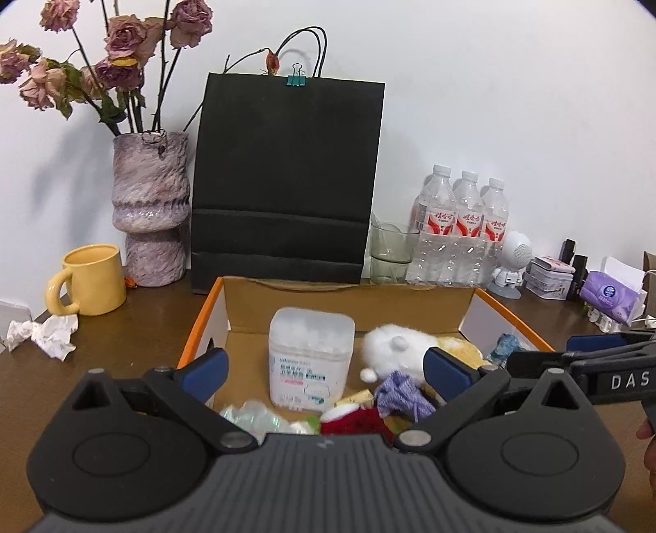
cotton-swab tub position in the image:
(310, 360)
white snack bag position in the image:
White snack bag not visible
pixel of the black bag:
(287, 181)
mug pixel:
(94, 279)
